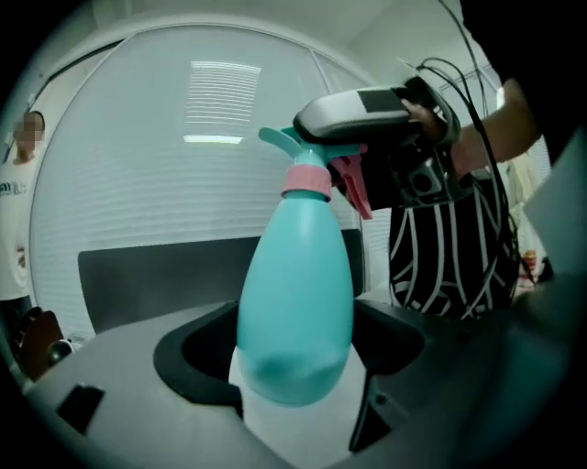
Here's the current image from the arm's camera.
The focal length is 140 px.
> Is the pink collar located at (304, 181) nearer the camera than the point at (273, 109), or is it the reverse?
pink collar located at (304, 181)
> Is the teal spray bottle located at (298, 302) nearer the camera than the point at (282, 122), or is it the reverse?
teal spray bottle located at (298, 302)
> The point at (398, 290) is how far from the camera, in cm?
32
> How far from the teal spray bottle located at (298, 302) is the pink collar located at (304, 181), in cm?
7
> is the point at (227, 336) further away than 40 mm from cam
Yes
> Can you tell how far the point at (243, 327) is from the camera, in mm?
76
